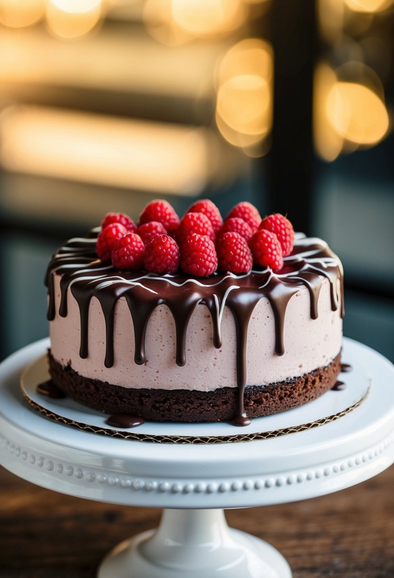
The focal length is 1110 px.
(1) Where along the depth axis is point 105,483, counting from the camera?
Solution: 635 millimetres
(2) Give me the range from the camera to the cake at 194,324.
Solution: 667 millimetres
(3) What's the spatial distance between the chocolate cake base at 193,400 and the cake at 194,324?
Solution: 48 millimetres
